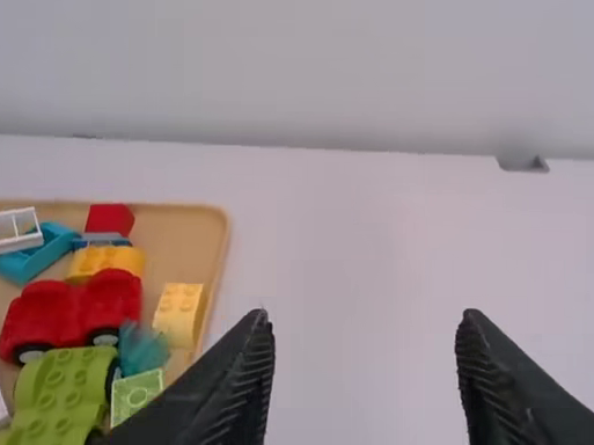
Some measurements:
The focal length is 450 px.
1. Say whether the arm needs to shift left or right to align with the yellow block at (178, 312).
left
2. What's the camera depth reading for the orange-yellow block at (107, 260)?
0.391m
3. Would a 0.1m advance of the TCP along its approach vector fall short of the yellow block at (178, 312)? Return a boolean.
true
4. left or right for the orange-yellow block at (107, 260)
left
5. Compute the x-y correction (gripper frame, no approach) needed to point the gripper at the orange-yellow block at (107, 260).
0.221m to the left and 0.169m down
